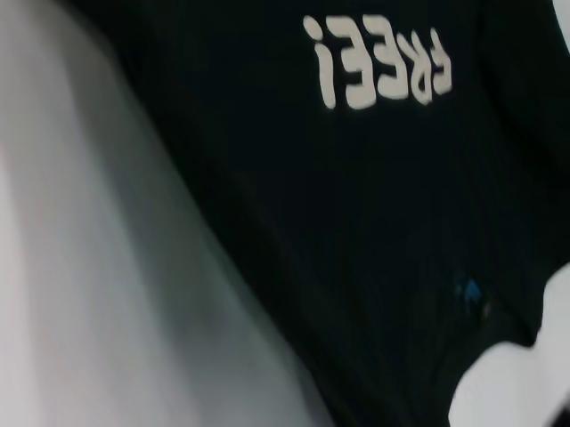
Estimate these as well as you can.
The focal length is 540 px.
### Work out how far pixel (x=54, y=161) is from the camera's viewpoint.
182 mm

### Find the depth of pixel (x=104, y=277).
187 mm

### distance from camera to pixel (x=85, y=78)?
196 mm

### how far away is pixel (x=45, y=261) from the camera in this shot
174 mm

